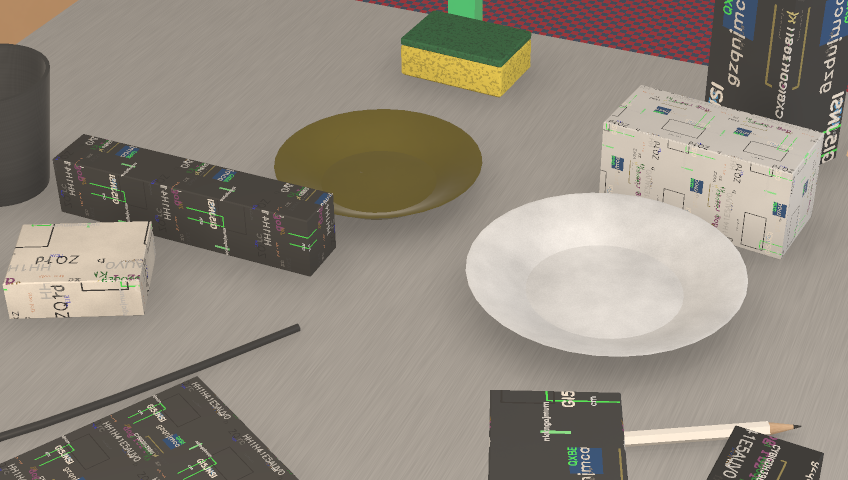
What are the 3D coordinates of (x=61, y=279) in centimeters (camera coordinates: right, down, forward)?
(-23.0, 2.5, 97.6)

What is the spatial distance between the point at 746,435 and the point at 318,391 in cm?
27.4

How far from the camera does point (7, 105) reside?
1045 mm

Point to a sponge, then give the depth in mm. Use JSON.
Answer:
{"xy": [466, 53], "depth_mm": 1212}

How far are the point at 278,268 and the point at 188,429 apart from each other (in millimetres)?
221

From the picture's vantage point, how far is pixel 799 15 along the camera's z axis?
1032 millimetres

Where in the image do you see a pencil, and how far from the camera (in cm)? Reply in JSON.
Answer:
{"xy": [699, 433], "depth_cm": 88.0}

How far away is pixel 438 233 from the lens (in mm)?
1064

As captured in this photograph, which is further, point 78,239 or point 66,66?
point 66,66

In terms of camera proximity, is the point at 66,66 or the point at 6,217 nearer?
the point at 6,217

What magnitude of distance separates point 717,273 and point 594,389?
13.2cm

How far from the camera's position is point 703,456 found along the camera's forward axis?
0.875 meters

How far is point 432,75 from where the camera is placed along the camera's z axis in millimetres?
1238

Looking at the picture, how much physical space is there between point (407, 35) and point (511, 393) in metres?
0.523

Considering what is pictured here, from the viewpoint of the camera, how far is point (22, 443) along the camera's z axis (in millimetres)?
891

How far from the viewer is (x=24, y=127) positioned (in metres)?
1.065

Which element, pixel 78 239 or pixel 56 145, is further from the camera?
pixel 56 145

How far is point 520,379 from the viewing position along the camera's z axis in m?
0.933

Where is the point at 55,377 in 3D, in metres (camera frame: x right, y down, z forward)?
(-0.226, 0.084, 0.940)
